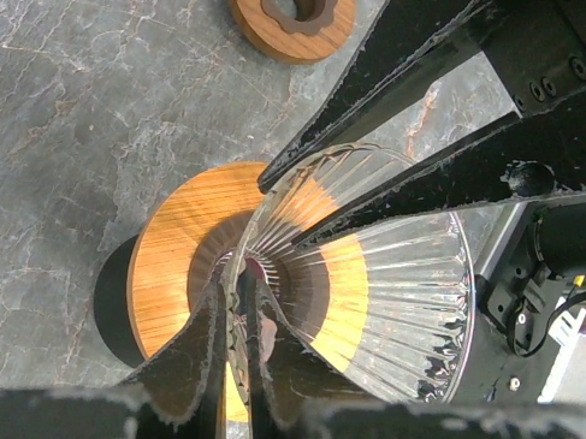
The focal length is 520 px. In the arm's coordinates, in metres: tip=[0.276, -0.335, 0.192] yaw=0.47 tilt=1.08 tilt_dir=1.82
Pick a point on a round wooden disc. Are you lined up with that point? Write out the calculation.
Round wooden disc: pixel (295, 47)
Where the gripper would land, going straight down: (127, 302)
Gap right in the image ≈ 0.107 m
Gap up in the image ≈ 0.176 m
Image right, in the arm's axes = (cos(yaw), sin(yaw)) = (cos(0.47), sin(0.47)) = (0.892, 0.453)
Image up, in the arm's axes = (-sin(yaw), cos(yaw)) = (-0.453, 0.892)
Move = gap right × image right + gap up × image up = 0.107 × (0.892, 0.453) + 0.176 × (-0.453, 0.892) = (0.016, 0.205) m
Target = tip + move = (0.276, -0.335) + (0.016, 0.205) = (0.292, -0.130) m
Length of the move = √(0.016² + 0.205²) = 0.206 m
Lined up (within 0.02 m)? 0.206 ≥ 0.02, so no
